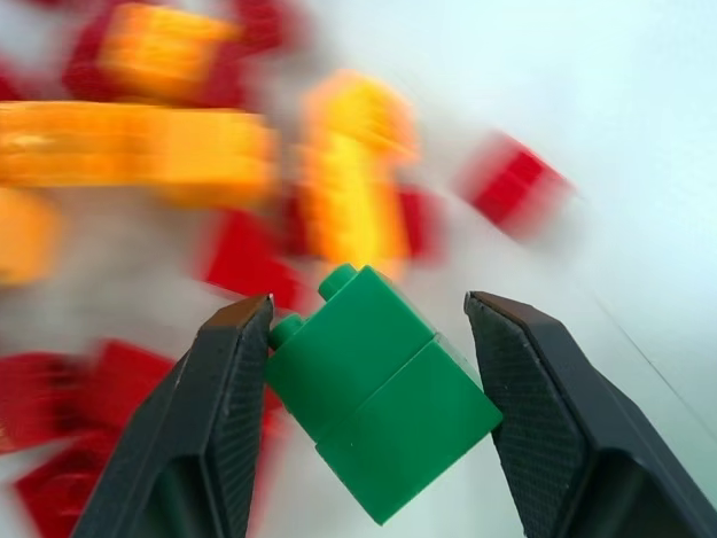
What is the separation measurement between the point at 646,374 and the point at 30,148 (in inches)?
9.49

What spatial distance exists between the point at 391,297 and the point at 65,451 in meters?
0.125

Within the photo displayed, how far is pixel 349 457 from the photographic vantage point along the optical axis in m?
0.087

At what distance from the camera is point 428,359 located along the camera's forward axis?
8.6 centimetres

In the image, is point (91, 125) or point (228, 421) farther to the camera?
point (91, 125)

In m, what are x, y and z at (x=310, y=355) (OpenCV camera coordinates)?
(-0.010, 0.017, 0.092)

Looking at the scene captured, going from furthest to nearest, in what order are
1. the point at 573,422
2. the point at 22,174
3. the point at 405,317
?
1. the point at 22,174
2. the point at 405,317
3. the point at 573,422

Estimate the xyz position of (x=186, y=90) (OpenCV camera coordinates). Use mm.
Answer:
(-66, -68, 170)

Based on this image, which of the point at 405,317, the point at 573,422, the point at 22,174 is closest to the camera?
the point at 573,422

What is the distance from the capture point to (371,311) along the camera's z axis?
9.0 cm

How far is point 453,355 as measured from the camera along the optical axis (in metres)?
0.090

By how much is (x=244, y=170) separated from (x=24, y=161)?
0.243 feet

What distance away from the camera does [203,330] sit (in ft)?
0.259

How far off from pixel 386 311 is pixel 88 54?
16.6 cm

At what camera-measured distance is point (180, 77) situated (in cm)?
16.9

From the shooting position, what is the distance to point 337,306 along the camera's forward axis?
91 mm

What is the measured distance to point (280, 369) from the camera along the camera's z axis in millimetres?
93

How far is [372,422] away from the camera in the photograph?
0.087 meters

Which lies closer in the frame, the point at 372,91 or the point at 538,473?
the point at 538,473

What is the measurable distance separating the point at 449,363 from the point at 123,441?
5.5 cm

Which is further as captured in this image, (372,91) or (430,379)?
(372,91)

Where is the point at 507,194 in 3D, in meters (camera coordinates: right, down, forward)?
(0.059, -0.030, 0.180)

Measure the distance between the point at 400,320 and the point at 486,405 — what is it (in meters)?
0.022
